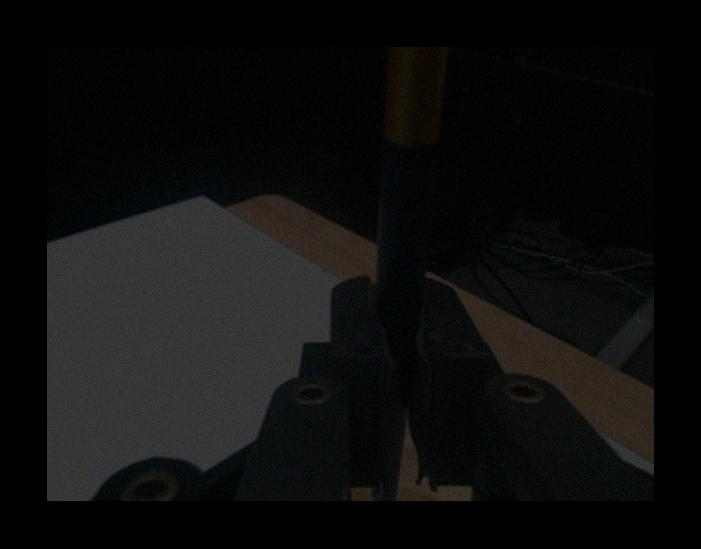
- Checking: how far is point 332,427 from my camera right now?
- 6.2 cm
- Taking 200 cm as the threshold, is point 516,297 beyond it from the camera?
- no
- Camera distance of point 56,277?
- 39.7 cm
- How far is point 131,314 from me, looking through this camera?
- 36.8 cm
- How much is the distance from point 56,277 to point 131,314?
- 8.6 cm
